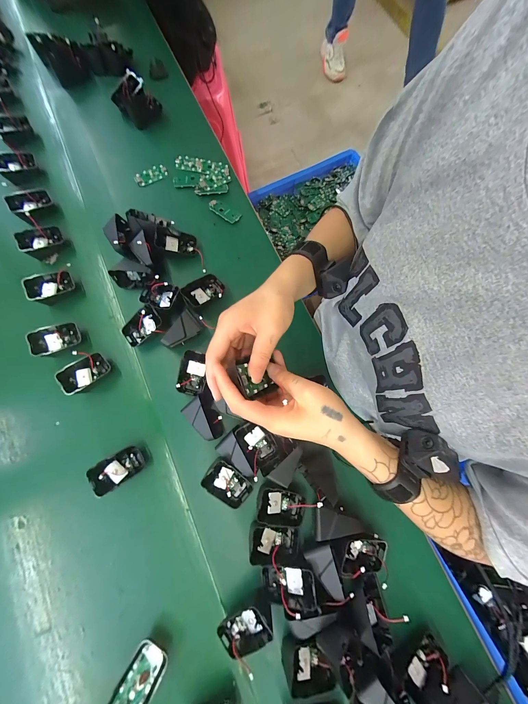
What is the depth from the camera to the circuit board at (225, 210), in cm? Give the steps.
Edge pixels: (209, 202), (238, 221)
True size across the line of sight ~ 6.8 cm
Size in the image = sqrt((238 - 209)**2 + (221 - 202)**2) = 35 px
Focal length ~ 250 px
Depth = focal length * true size / size in the image = 250 * 6.8 / 35 = 48.6 cm
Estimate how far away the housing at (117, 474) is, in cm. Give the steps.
Edge pixels: (90, 485), (148, 452)
True size across the line of sight ~ 9.7 cm
Size in the image = sqrt((148 - 90)**2 + (485 - 452)**2) = 67 px
Depth = focal length * true size / size in the image = 250 * 9.7 / 67 = 36.2 cm
